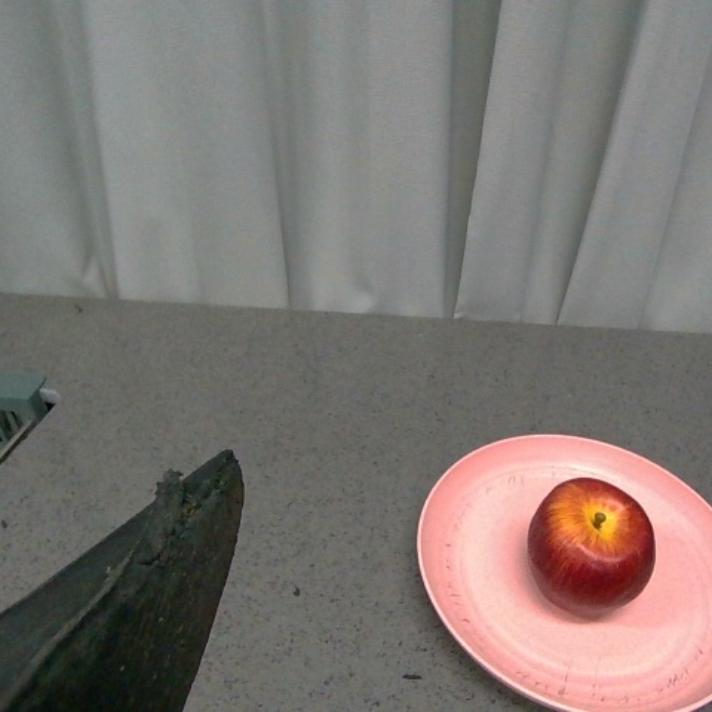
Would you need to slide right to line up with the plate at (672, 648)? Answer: Yes
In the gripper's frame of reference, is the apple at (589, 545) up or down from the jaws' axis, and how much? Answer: 19.9 cm down
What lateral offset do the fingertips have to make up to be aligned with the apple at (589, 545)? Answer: 8.5 cm right
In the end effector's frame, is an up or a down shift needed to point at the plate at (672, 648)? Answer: Down
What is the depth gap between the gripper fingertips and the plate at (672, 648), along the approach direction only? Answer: 15.0 cm
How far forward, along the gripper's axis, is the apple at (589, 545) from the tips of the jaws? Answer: 16.9 cm
